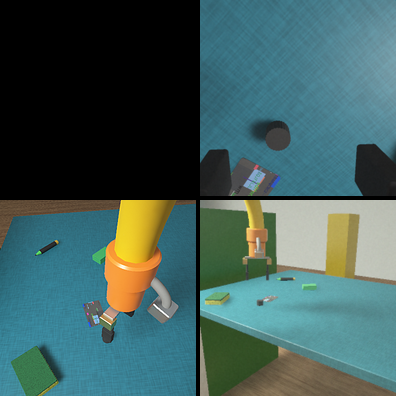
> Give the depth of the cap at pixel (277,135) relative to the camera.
About 20.9 centimeters.
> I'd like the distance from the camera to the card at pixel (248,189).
About 24.4 centimeters.
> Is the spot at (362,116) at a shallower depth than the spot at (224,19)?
Nope.
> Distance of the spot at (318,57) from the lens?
About 21.3 centimeters.
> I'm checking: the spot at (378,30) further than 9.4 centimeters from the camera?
Yep.
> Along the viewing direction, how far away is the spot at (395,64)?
About 22.5 centimeters.
